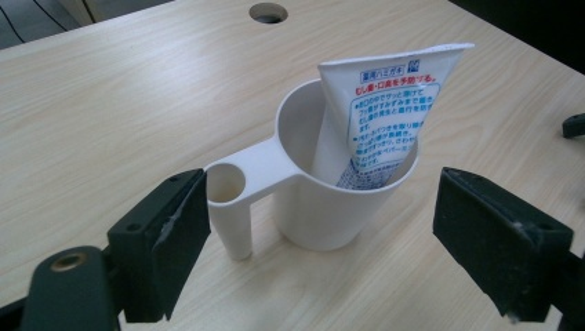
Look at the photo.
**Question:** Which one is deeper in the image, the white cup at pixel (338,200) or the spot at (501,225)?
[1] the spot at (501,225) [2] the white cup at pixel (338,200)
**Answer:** 2

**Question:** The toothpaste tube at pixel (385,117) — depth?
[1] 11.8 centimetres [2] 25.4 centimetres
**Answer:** 1

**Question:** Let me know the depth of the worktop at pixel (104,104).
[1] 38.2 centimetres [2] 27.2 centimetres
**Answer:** 2

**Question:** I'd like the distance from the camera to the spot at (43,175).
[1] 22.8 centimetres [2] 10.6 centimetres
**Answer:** 1

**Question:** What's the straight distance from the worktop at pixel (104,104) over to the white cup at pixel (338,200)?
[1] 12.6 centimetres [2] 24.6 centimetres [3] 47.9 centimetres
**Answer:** 2

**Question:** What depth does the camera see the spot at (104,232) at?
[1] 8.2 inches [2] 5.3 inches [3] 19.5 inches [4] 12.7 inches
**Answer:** 1

